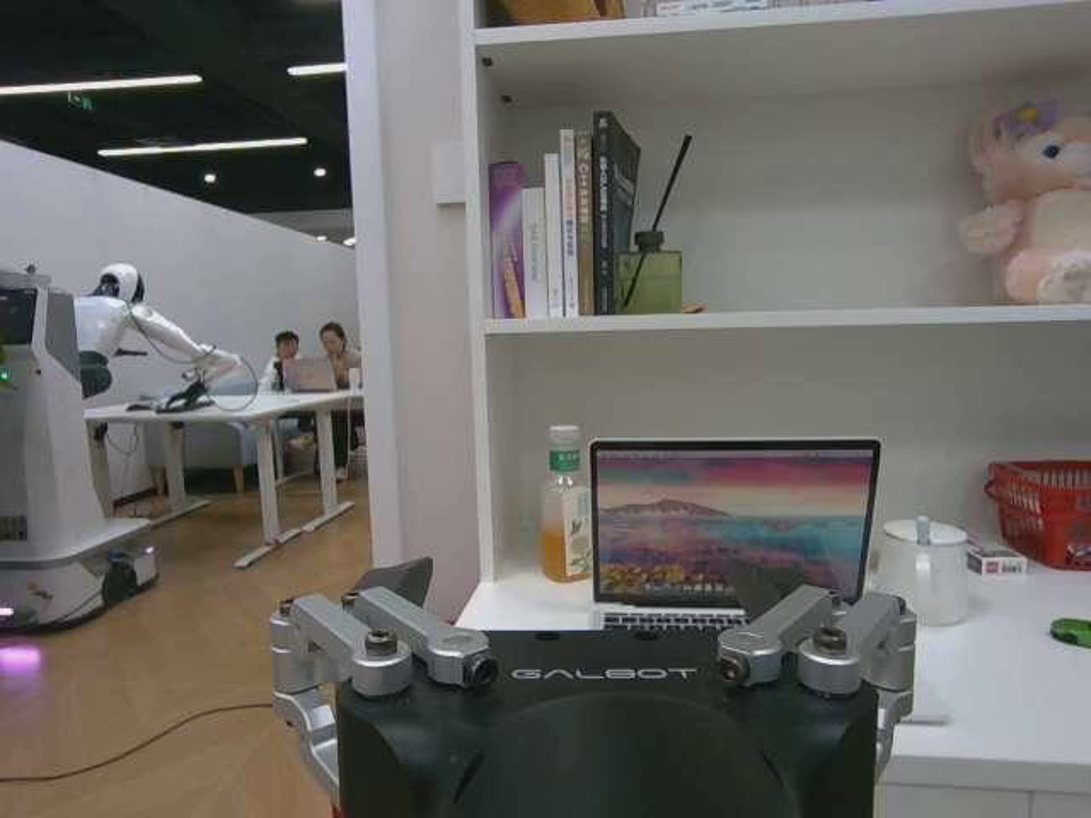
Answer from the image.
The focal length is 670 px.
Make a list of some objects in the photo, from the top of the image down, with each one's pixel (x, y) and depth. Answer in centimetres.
book: [566, 137]; 85.4 cm
book: [617, 155]; 89.6 cm
book: [551, 161]; 85.9 cm
pink plush toy: [1033, 164]; 86.8 cm
book: [507, 179]; 87.5 cm
book: [534, 218]; 87.6 cm
book: [585, 239]; 86.8 cm
green object: [658, 290]; 92.6 cm
laptop: [302, 375]; 464.5 cm
white desk: [261, 413]; 330.3 cm
green object: [561, 460]; 87.4 cm
red plastic basket: [1044, 508]; 87.3 cm
laptop: [689, 534]; 73.8 cm
small white box: [987, 558]; 87.1 cm
white ceramic mug: [923, 561]; 71.4 cm
white humanoid robot: [63, 561]; 252.6 cm
white desk: [1016, 740]; 52.6 cm

